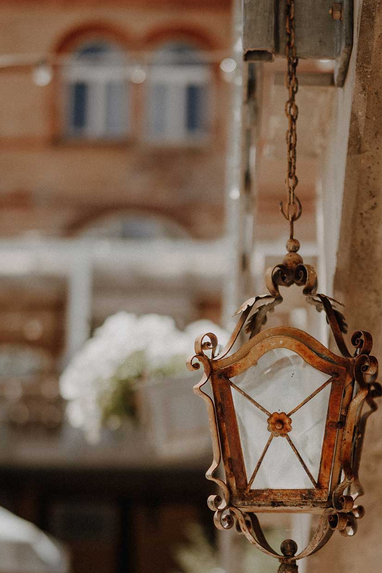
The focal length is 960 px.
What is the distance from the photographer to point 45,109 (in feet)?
57.2

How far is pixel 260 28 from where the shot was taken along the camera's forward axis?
2.64 m

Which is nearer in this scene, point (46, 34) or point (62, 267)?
point (62, 267)

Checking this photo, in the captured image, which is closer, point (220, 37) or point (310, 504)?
point (310, 504)

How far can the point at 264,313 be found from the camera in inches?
98.5

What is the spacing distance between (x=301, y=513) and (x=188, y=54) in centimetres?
1096

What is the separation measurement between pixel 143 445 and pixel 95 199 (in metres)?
5.52

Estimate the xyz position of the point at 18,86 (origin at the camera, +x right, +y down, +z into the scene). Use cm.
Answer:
(-309, -358, 1748)

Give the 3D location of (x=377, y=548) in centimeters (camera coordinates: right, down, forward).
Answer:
(67, 94, 344)

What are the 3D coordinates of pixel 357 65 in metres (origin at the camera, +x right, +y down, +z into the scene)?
(0.43, -0.57, 2.51)

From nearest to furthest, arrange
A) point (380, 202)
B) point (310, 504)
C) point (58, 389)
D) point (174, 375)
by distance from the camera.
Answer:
point (310, 504), point (380, 202), point (174, 375), point (58, 389)

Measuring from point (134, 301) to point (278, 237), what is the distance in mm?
2841

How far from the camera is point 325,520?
87.9 inches

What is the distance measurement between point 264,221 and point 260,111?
12149 mm

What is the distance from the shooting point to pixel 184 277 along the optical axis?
14.6m

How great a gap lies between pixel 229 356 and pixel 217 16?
1609 cm

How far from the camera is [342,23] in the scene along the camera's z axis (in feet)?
8.68

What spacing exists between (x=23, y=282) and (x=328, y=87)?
39.3 ft

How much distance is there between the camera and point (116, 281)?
596 inches

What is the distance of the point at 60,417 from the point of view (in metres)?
13.3

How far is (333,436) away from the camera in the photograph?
226 cm

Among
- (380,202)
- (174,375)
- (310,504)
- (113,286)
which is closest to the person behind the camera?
(310,504)

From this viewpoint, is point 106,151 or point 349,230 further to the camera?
point 106,151
